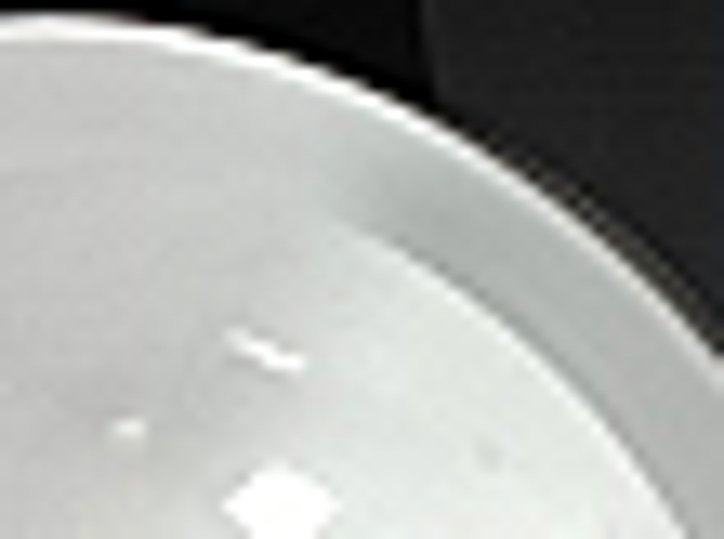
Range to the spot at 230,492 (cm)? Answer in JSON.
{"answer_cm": 16.3}
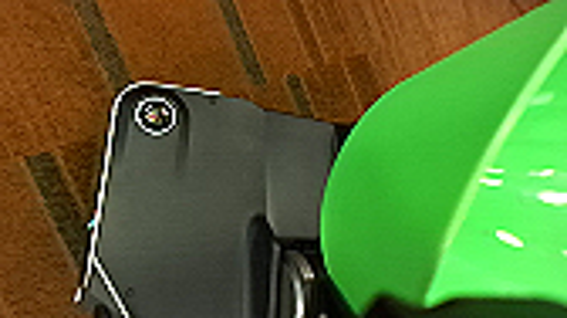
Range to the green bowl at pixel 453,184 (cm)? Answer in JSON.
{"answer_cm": 8.9}
